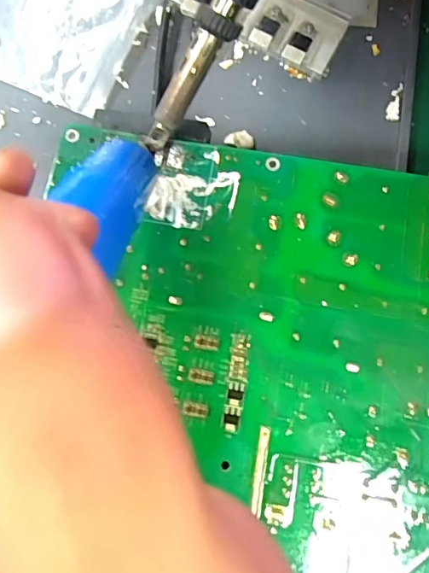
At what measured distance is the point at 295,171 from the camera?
0.207 metres

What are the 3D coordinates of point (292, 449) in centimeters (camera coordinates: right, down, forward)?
(3.1, 5.9, 20.4)

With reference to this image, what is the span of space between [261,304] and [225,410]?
4.2cm

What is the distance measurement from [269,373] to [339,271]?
5.0 centimetres

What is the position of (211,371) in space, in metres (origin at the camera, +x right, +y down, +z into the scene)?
(0.000, 0.031, 0.207)

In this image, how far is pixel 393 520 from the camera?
0.659ft

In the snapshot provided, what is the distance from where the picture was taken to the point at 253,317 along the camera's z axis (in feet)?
0.676

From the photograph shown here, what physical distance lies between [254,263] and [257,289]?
1.1 centimetres

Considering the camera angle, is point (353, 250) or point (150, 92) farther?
point (150, 92)

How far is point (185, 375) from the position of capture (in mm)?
207

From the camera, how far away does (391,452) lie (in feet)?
0.658

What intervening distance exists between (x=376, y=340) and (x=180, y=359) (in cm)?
7.9

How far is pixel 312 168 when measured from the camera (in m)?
0.206

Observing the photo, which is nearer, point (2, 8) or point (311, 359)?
point (311, 359)

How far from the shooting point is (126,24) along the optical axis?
0.780ft

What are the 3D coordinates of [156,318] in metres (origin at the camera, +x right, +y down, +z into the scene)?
(-0.023, 0.011, 0.209)

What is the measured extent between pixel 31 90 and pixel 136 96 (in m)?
0.056

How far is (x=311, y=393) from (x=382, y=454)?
0.034m

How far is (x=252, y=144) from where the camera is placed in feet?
0.776

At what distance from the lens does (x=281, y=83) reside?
237mm

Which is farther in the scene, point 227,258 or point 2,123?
point 2,123
